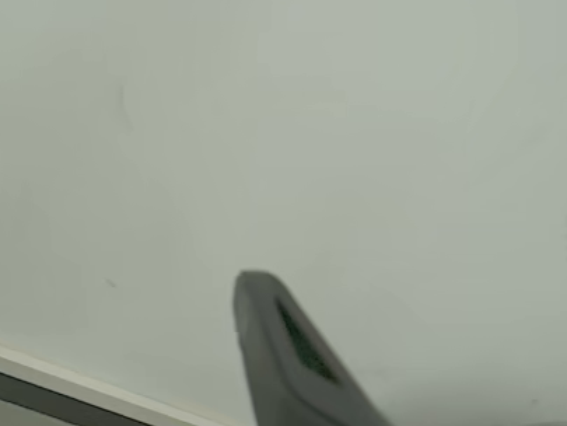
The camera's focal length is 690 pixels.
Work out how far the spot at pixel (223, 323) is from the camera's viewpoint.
It's roughly 69.9 centimetres from the lens.

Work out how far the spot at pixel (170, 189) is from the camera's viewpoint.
It's roughly 60.3 centimetres from the lens.

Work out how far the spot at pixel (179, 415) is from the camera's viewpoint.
It's roughly 75.1 centimetres from the lens.

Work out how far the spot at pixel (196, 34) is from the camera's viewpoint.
It's roughly 53.5 centimetres from the lens.

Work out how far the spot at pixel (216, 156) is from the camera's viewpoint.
It's roughly 59.5 centimetres from the lens.

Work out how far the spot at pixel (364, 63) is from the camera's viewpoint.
It's roughly 58.0 centimetres from the lens.

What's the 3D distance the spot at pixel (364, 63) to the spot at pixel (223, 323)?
Around 28.4 centimetres, point to point.

